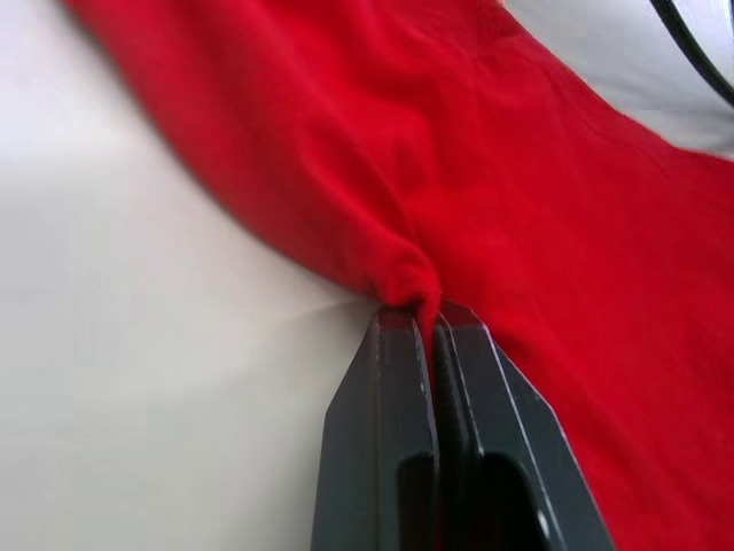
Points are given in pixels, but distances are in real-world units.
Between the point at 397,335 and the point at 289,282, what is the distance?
0.111 feet

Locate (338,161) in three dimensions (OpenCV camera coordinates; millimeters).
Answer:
(-6, -24, 96)

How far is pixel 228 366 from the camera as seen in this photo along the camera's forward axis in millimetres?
87

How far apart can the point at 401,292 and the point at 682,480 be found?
0.074 meters

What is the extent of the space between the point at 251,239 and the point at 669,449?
10.2 centimetres

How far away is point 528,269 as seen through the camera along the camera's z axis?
112 millimetres

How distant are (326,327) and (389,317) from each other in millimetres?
24

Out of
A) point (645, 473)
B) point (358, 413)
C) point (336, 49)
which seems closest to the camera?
point (358, 413)

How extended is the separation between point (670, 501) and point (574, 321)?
0.041 m

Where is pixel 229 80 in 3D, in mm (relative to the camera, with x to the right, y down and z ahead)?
(-31, -43, 100)

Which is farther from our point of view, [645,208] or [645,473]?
[645,208]

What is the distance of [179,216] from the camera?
98mm

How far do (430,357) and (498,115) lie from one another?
0.096 m

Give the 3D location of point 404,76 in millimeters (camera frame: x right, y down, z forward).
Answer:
(10, -56, 128)

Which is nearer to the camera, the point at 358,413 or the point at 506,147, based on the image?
the point at 358,413

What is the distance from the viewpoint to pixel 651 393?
0.109 m

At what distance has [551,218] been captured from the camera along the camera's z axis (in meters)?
0.129

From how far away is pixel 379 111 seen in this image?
12.0cm

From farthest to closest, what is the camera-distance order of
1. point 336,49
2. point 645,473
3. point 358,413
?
1. point 336,49
2. point 645,473
3. point 358,413

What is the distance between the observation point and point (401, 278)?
85 mm

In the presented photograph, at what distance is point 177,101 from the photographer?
0.098m

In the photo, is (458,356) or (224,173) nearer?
(458,356)

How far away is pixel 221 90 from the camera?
0.100m
